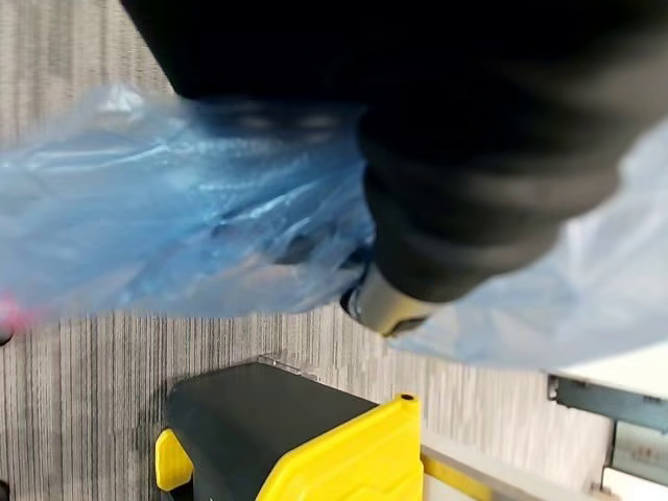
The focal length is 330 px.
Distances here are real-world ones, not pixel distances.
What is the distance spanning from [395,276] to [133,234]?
0.295 ft

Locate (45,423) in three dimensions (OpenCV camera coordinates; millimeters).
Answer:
(-490, 255, 537)

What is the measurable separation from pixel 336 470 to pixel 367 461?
55mm

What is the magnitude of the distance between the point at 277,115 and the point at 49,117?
63.9 centimetres

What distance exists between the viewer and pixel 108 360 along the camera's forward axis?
1.931 ft

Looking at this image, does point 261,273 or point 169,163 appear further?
point 261,273

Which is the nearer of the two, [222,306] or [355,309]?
[355,309]

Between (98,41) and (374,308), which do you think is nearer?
(374,308)

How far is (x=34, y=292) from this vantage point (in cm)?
12.3

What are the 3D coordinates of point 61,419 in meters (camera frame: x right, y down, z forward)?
(-0.475, 0.254, 0.552)

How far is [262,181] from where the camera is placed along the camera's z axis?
8.9 centimetres

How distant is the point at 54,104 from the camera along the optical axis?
1.657ft

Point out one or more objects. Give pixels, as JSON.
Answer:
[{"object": "can", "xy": [272, 434]}, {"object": "bag", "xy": [157, 230]}]

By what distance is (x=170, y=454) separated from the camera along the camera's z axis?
0.626m

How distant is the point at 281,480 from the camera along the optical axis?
0.350m

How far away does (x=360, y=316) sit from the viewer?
99 millimetres

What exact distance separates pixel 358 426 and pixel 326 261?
384 mm

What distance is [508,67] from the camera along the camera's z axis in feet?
0.127
